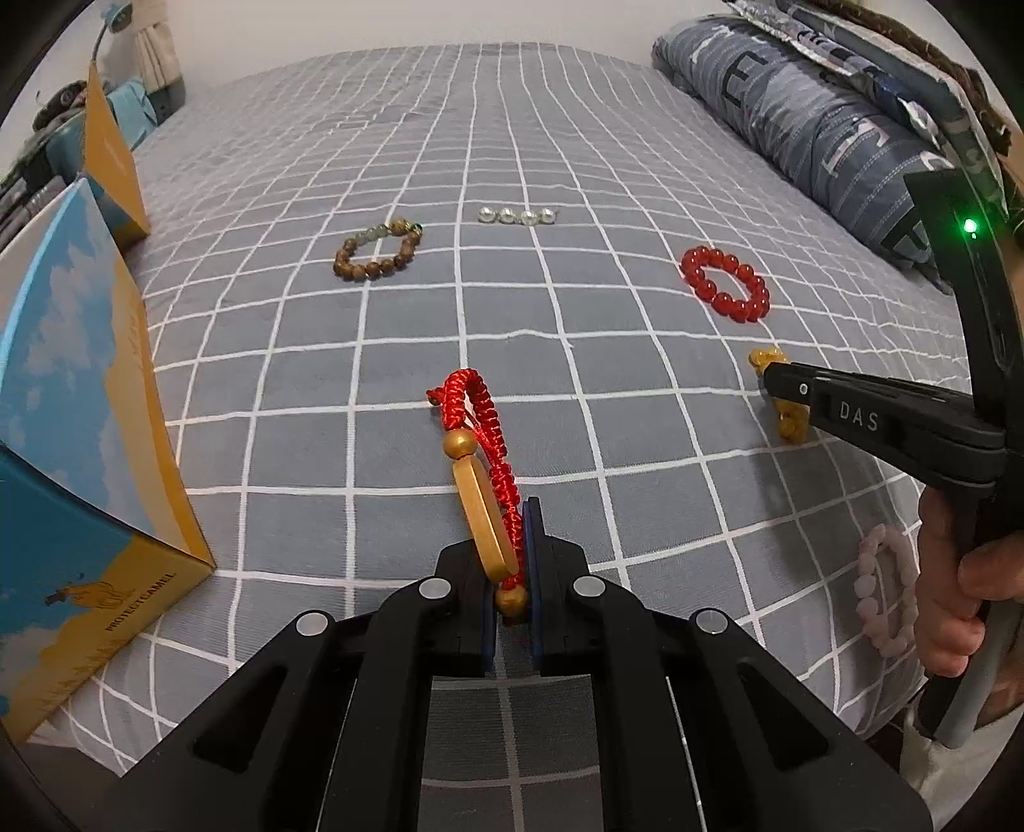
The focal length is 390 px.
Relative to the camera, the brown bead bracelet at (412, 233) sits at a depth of 0.224 m.
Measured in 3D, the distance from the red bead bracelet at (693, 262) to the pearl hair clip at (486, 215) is 0.147 m.
